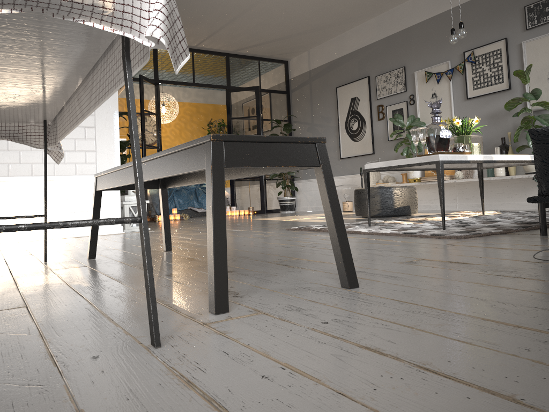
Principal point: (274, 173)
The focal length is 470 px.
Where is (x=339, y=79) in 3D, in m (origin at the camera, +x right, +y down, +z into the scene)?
(1.11, -1.61, 8.13)

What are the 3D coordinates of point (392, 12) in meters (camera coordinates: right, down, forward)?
(1.75, -2.40, 7.06)

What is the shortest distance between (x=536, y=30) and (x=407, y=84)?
1888mm

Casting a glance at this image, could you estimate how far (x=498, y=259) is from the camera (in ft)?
5.96

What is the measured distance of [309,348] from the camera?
87 centimetres

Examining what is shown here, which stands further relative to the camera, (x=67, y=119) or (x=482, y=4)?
(x=482, y=4)

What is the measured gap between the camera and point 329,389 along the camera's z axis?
0.68 m

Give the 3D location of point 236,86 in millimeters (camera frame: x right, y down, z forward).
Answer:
(-712, -1624, 8815)

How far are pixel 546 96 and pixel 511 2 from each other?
1.21 metres

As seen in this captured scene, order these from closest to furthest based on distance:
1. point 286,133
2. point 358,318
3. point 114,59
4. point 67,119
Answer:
point 358,318
point 114,59
point 67,119
point 286,133

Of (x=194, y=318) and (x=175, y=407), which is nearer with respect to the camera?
(x=175, y=407)

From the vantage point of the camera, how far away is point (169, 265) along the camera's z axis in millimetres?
2130

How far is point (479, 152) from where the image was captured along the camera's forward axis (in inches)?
145

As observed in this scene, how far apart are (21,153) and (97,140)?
0.69 meters

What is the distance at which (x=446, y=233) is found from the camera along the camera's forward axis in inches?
110

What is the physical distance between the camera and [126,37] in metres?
1.07

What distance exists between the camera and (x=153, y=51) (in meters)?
8.02

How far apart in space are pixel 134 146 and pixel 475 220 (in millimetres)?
3352

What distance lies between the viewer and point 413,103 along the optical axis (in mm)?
6724

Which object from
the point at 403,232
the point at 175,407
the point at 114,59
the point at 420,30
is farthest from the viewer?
the point at 420,30

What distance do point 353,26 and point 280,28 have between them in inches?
46.3

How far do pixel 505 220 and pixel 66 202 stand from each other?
3.89 m

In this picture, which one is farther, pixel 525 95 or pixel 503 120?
pixel 503 120
